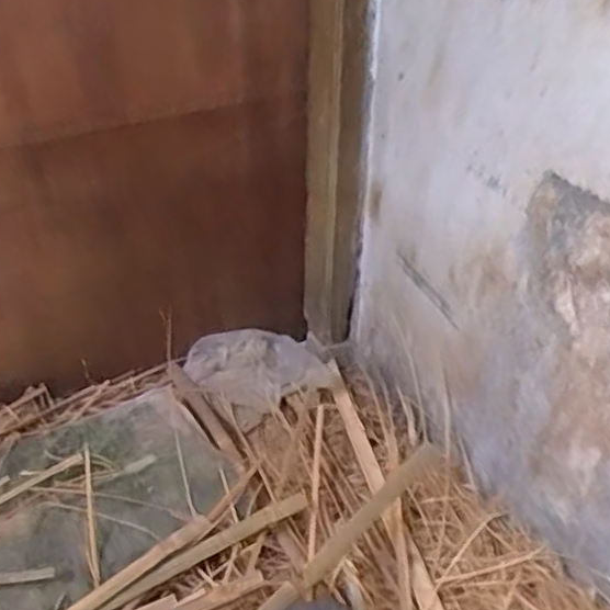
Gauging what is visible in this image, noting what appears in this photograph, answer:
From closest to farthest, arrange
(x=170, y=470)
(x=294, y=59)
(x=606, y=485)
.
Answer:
(x=606, y=485) < (x=170, y=470) < (x=294, y=59)

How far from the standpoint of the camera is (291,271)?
1348mm

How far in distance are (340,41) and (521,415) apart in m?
0.60

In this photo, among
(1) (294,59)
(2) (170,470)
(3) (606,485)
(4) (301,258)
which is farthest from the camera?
(4) (301,258)

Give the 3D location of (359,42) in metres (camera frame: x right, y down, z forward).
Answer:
(0.076, -0.374, 1.086)

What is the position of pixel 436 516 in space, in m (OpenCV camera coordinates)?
(0.182, 0.294, 1.000)

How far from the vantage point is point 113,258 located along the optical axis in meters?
1.21

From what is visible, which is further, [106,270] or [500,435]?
[106,270]

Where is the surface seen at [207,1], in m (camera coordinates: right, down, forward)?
(-0.137, -0.423, 1.052)

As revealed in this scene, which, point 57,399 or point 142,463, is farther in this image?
point 57,399

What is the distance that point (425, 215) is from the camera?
1069 mm

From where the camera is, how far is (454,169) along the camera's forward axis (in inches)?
38.02

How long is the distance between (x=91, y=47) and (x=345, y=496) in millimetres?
749

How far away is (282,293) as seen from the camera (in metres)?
1.37

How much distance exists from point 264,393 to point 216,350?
0.13 metres

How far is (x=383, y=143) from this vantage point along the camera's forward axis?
1.12m

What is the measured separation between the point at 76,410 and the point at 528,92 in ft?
2.85

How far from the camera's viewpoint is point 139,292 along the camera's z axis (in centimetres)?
125.1

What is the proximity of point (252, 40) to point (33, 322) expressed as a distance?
1.889 ft

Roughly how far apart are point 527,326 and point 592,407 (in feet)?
0.42

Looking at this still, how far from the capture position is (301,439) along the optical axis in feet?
3.91

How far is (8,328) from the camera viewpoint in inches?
47.08

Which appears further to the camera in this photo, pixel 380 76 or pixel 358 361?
pixel 358 361
